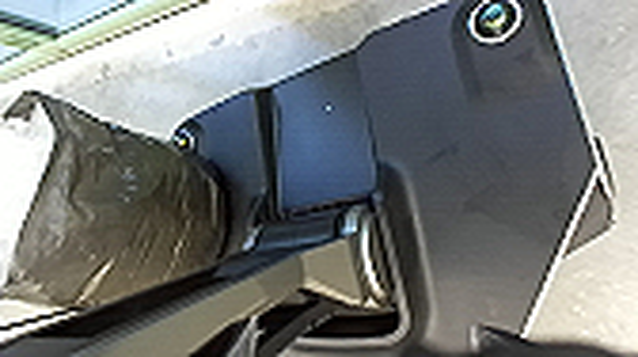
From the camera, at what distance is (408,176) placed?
441mm

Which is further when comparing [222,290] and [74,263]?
[74,263]

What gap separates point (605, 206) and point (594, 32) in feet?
1.34

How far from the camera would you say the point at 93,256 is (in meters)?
0.40

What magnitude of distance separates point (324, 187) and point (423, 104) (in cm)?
19.1

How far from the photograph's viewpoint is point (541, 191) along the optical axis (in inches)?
15.02

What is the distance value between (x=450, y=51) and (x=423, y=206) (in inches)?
7.84

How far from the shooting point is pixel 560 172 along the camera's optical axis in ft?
1.23

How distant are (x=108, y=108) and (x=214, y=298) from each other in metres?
1.17

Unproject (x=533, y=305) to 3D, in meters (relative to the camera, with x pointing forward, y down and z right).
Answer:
(0.373, 0.139, 0.235)

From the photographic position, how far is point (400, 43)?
1.520 ft

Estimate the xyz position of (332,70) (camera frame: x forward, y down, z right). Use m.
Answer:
(0.558, -0.176, 0.024)

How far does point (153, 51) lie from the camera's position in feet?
3.45

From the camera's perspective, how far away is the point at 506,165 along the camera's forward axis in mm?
399

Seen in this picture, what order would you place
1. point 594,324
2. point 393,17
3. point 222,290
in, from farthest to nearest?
point 393,17 > point 594,324 > point 222,290

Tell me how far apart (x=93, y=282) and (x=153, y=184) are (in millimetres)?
137

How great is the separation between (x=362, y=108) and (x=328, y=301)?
0.29 meters

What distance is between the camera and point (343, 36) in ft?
2.56

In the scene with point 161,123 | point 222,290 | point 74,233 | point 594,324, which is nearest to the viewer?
point 222,290

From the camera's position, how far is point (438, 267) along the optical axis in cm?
41.2

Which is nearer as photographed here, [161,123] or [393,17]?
[393,17]

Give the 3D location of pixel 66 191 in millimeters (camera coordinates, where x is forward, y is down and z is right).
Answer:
(378, 15, -277)
